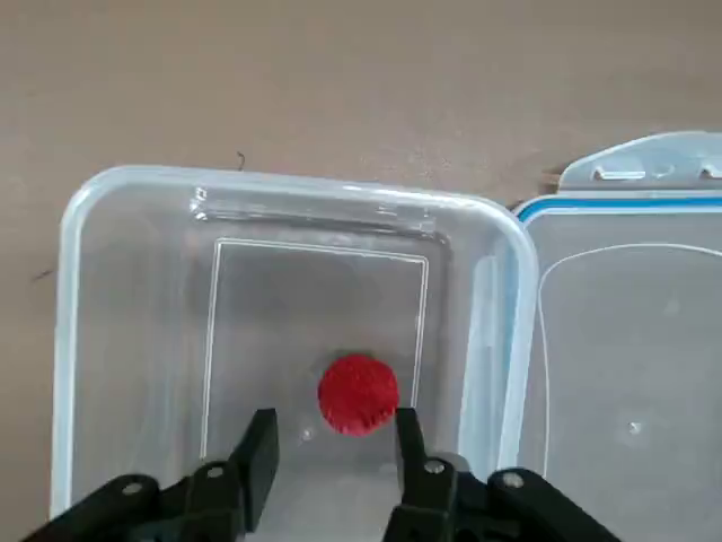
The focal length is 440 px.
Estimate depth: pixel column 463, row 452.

17.4 centimeters

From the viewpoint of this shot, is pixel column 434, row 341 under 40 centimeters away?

yes

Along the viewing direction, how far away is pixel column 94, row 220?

12.2 centimeters

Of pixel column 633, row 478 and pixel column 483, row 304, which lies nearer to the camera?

pixel column 483, row 304

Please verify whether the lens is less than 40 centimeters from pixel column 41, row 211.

yes

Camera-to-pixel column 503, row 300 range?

13.6 centimeters

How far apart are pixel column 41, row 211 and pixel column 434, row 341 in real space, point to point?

17.1 centimeters

